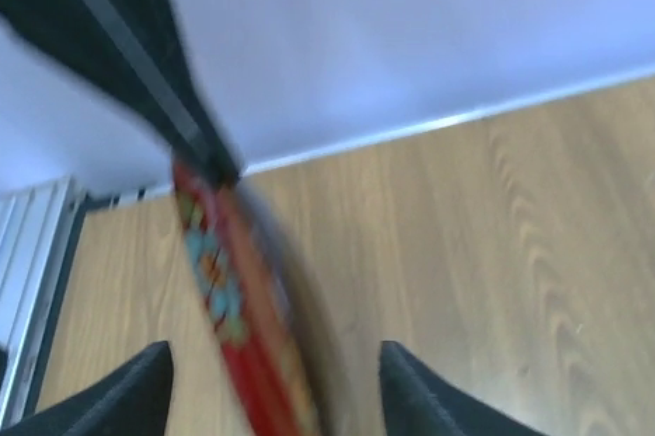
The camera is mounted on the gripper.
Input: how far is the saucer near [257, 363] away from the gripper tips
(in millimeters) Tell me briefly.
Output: 6 mm.
